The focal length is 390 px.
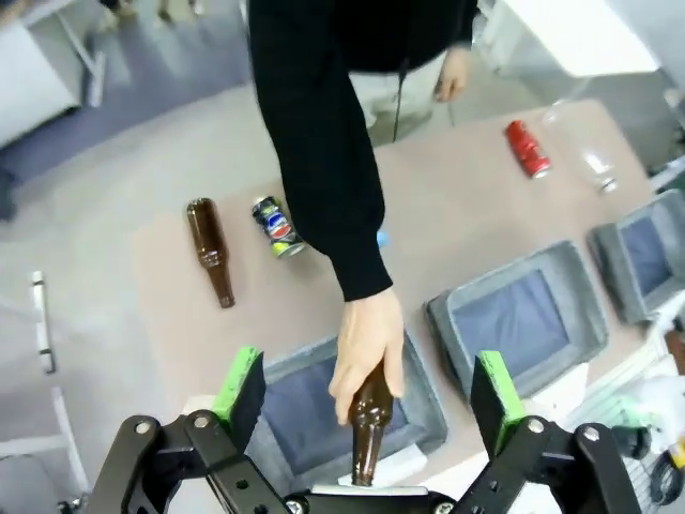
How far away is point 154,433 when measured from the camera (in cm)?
9.5

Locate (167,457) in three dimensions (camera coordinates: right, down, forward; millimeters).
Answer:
(-51, 57, 95)

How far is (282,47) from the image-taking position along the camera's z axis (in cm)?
37.4

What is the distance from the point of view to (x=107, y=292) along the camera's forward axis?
150.7 cm

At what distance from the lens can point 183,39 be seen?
200.5 centimetres

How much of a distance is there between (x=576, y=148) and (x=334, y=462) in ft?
2.778

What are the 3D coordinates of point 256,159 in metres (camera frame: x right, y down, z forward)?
(-0.404, -0.487, 1.750)

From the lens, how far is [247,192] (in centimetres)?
70.0

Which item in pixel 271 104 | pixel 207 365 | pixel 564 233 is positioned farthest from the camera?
pixel 564 233

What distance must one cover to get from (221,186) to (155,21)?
1.520 m

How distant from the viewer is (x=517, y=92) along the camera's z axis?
1.986m

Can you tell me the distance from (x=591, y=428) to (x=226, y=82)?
2.196m

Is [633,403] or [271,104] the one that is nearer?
[271,104]

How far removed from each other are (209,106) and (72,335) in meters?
1.324

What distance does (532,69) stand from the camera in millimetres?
2020

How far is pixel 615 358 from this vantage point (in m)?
0.641

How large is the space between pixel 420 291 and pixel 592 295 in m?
0.318

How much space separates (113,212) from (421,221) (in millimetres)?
1554

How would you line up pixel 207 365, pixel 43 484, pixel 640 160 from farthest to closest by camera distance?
pixel 640 160, pixel 43 484, pixel 207 365

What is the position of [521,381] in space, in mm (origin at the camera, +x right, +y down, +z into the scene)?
(316, 210, 614)

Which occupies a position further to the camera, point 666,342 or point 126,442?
point 666,342

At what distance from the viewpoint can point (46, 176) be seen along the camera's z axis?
1678mm

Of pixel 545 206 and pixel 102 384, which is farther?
pixel 102 384
